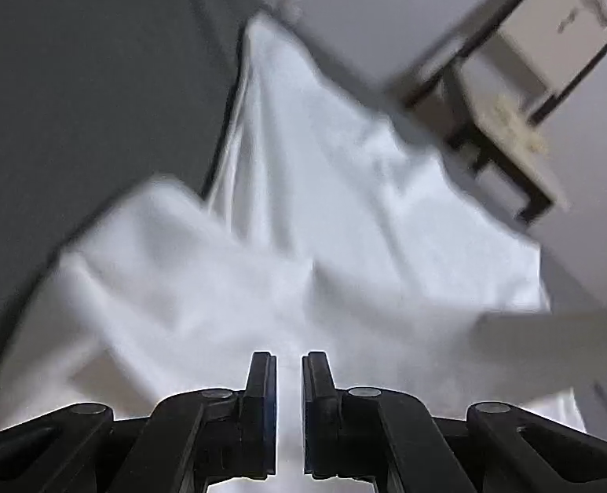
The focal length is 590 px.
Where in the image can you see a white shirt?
(293,230)

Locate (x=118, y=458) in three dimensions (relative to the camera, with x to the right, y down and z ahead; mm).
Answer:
(-30, 34, 90)

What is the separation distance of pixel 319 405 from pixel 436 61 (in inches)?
75.45

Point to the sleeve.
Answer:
(591,332)

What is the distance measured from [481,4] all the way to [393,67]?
36.4 centimetres

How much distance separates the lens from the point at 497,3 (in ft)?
5.64

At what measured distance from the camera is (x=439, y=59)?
186.1cm

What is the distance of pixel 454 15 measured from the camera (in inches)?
69.38

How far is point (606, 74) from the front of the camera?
180.3cm

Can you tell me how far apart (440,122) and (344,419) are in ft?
5.72

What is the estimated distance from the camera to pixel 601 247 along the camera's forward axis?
223.6 centimetres

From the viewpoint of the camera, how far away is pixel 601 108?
1881mm

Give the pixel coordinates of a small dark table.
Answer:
[502,129]

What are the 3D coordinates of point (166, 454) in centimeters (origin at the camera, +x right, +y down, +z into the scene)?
(-2.0, 3.0, 8.2)

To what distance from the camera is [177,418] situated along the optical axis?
3.78 inches

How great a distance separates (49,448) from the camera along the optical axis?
79mm
